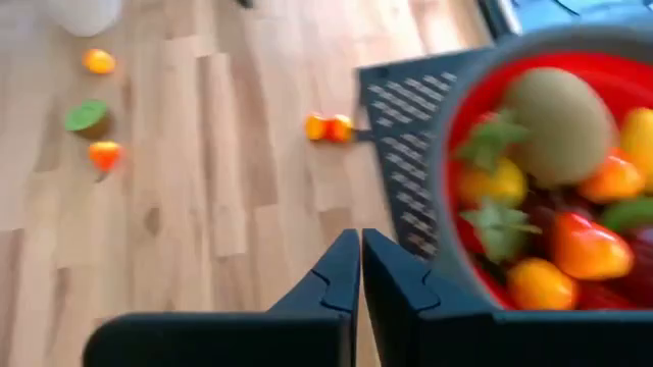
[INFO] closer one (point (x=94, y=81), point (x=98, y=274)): Point (x=98, y=274)
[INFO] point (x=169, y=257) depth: 38 cm
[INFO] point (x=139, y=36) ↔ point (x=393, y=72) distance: 40 cm
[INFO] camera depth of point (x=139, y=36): 47 cm
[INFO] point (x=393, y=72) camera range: 28 cm
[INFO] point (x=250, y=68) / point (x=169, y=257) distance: 26 cm
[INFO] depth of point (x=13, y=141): 43 cm
